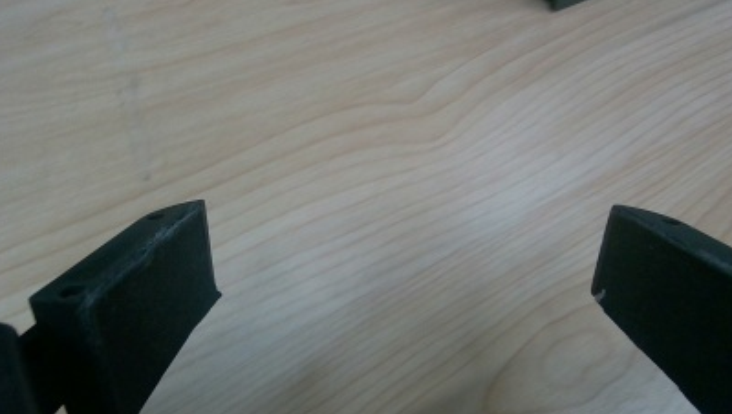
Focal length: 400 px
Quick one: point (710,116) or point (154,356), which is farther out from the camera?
Point (710,116).
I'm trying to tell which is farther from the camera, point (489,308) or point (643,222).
Point (489,308).
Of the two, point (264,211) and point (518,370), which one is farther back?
Point (264,211).
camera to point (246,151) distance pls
Roughly 6.8 inches.
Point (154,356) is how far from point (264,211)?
Roughly 3.5 inches.
